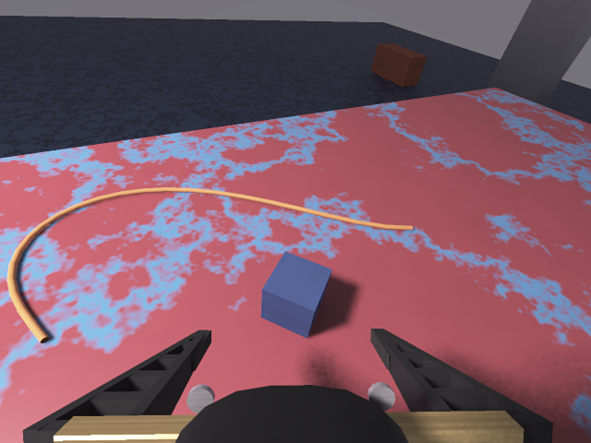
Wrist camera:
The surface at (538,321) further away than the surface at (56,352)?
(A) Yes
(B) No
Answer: A
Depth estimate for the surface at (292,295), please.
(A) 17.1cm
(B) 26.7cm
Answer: A
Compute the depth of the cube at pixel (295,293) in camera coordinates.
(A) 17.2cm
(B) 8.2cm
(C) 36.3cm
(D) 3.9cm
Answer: A
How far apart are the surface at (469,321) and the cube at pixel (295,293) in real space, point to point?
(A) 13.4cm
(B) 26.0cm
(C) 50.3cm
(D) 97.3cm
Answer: A
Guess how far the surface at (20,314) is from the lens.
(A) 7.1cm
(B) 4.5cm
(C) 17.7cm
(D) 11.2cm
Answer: C
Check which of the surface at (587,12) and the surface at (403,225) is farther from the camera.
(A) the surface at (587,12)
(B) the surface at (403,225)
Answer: A
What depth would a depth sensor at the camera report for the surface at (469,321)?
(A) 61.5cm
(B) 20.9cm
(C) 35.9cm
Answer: B
